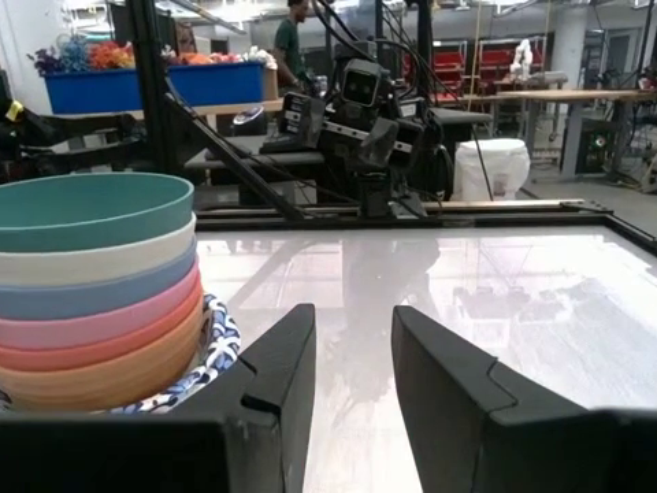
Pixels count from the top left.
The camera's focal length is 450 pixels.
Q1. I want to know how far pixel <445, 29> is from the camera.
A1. 5122 millimetres

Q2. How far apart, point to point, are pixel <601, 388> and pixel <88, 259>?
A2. 400 millimetres

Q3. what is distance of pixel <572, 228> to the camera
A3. 729 millimetres

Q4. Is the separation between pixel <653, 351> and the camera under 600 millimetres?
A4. yes

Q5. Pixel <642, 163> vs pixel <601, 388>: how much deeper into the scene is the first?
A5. 3756 millimetres

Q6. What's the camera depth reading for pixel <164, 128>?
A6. 725 millimetres

